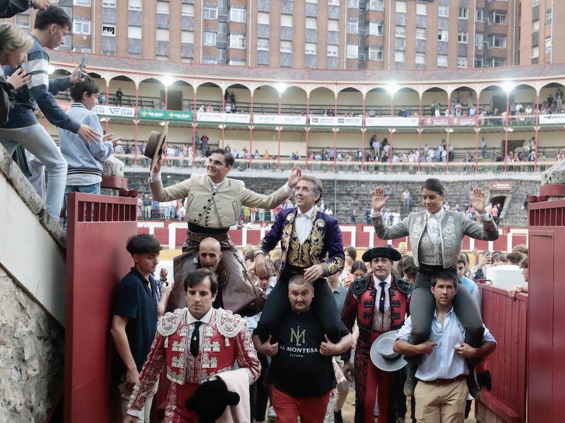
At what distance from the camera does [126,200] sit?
4493mm

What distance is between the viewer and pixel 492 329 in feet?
20.4

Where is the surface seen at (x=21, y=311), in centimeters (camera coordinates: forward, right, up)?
(319, -132, -51)

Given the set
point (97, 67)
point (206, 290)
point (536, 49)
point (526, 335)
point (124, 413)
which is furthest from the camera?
point (536, 49)

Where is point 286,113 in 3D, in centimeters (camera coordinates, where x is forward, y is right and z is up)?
(4151, 26, 640)

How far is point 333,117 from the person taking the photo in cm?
3874

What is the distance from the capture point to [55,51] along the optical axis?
34447mm

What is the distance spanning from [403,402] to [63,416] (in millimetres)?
3261

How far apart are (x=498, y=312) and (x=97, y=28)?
138 feet

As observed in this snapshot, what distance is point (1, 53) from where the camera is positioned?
399cm

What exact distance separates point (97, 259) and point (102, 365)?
66cm

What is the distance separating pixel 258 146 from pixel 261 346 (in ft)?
121

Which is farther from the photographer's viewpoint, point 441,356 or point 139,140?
point 139,140

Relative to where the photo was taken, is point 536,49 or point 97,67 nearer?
point 97,67

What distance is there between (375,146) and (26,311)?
122 feet

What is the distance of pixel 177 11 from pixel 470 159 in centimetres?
2263

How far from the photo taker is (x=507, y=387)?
5632 mm

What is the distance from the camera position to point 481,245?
2162 cm

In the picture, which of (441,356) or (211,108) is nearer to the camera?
(441,356)

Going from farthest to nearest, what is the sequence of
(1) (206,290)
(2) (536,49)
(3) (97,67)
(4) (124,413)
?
(2) (536,49) > (3) (97,67) > (4) (124,413) > (1) (206,290)

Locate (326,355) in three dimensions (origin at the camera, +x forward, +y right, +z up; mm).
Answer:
(4285, 295, -976)

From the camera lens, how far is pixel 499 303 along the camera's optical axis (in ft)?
19.9

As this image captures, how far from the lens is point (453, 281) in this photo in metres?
4.31
